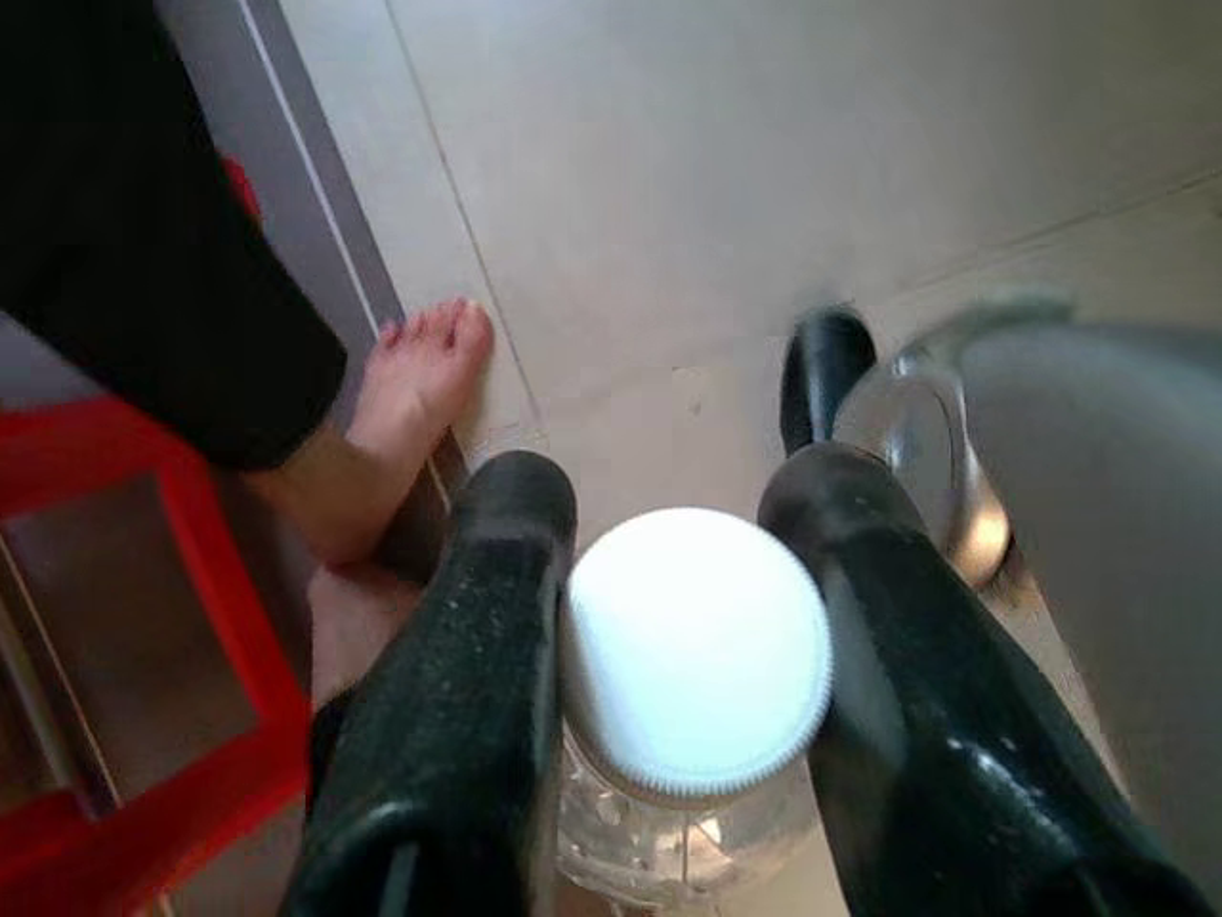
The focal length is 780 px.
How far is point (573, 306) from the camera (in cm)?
64.4
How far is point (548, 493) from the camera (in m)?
0.088
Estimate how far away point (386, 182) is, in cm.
65.4
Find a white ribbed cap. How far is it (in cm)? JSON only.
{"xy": [694, 635], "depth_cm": 7.4}
